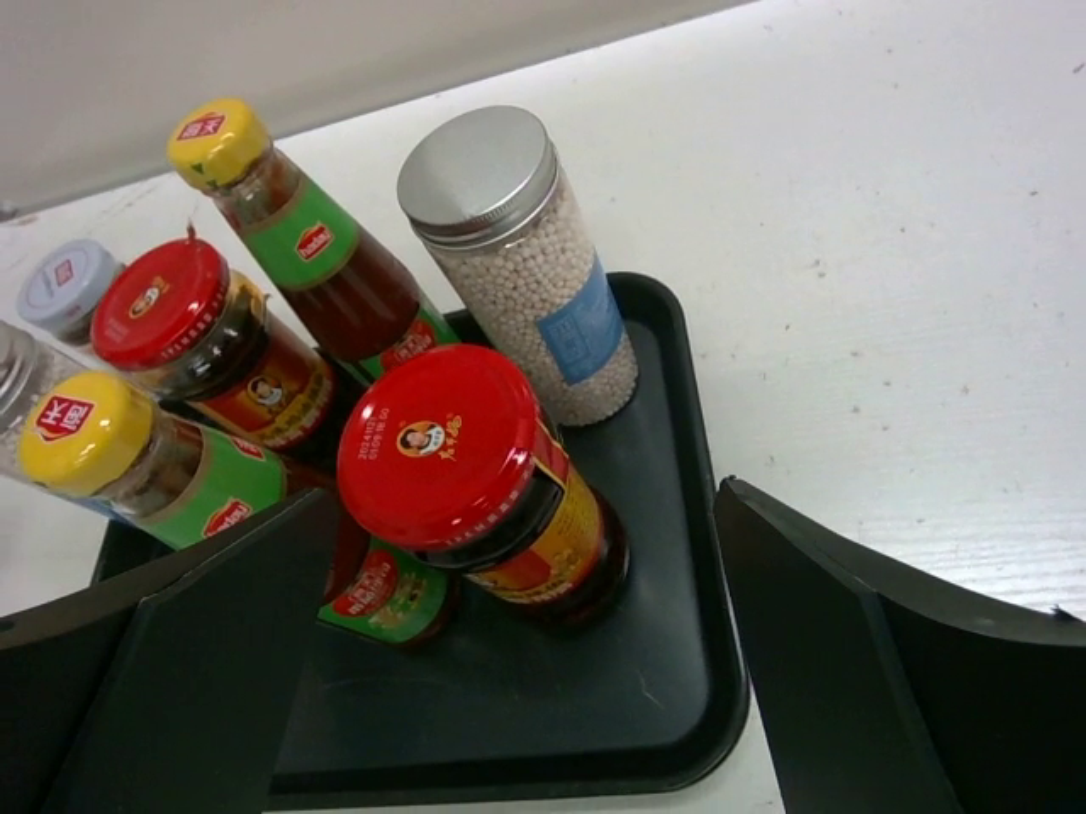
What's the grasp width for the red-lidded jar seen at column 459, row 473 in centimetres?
about 5.7 centimetres
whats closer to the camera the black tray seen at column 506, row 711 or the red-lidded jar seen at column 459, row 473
the red-lidded jar
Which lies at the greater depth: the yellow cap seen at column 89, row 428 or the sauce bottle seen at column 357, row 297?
the sauce bottle
